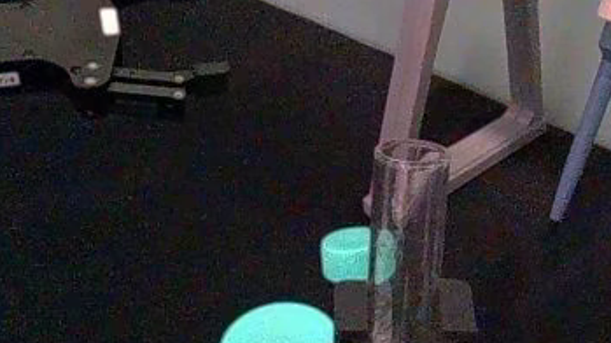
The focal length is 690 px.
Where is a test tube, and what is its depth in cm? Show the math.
Location: (419, 238)
Edges: (367, 288), (436, 291)
Size in pixels = sqrt((436 - 367)**2 + (291 - 288)**2) = 69 px
True size ~ 1.4 cm
Distance = focal length * true size / size in pixels = 690 * 1.4 / 69 = 14.0 cm
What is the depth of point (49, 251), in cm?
40.3
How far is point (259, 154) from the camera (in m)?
0.49
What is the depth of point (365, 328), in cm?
14.3
